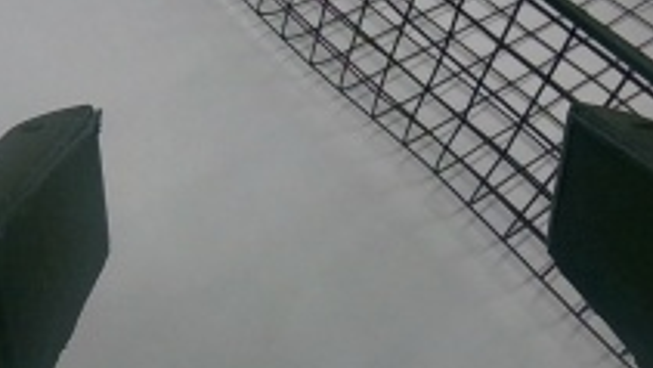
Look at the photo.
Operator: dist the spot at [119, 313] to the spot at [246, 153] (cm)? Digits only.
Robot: 6.0
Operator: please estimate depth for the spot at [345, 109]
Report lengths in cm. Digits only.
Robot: 21.4
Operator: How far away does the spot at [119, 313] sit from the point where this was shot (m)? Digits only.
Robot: 0.166
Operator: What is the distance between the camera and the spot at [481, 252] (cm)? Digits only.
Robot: 19.1
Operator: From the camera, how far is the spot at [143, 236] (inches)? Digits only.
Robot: 7.0
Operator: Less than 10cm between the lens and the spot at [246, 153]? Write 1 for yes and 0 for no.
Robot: 0
